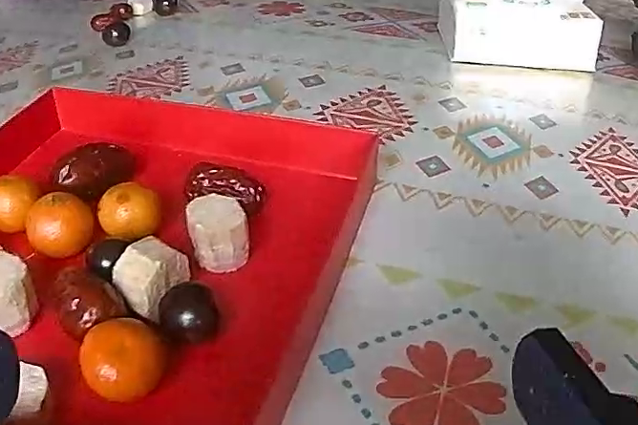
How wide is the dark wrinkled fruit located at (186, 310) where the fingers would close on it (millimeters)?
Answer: 26
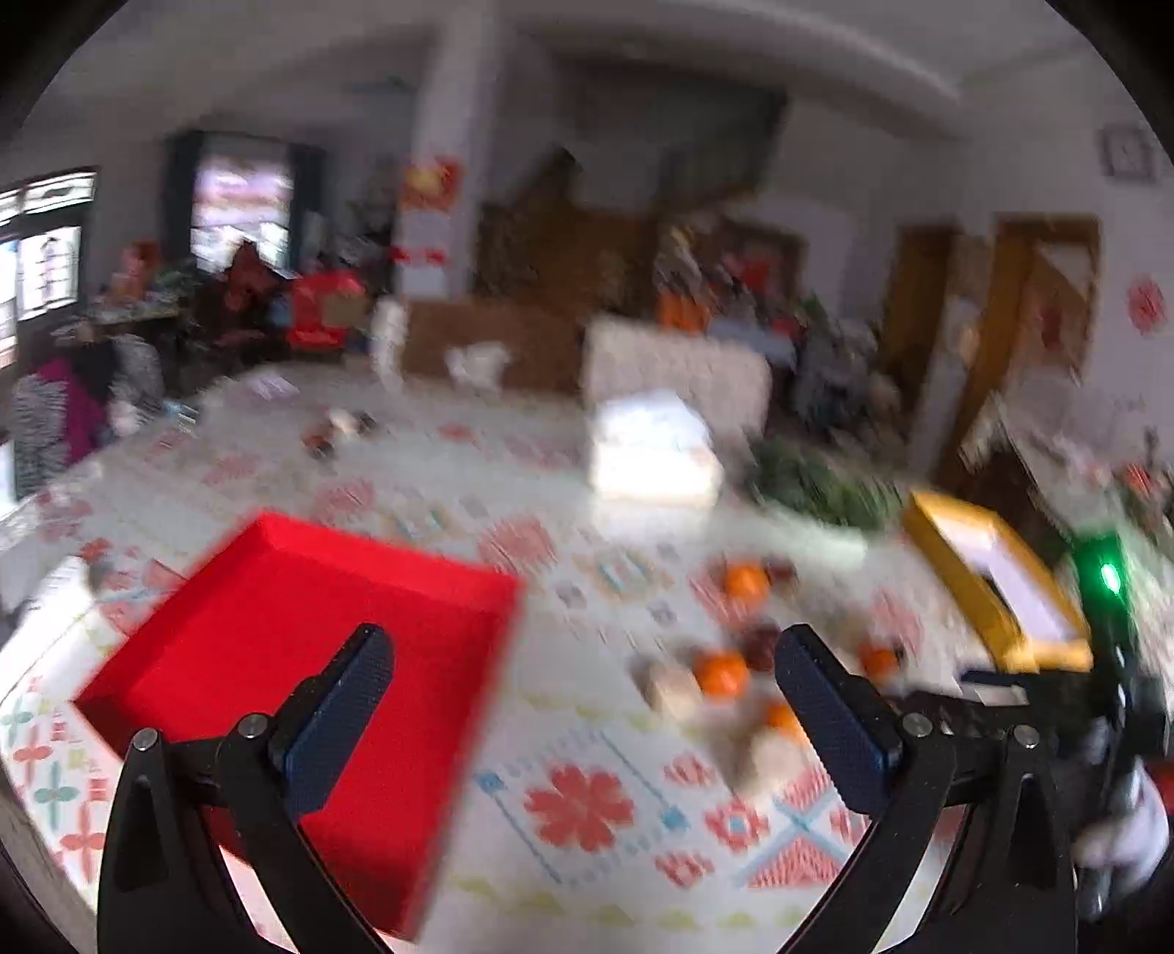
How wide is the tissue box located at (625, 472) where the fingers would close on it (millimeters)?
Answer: 60
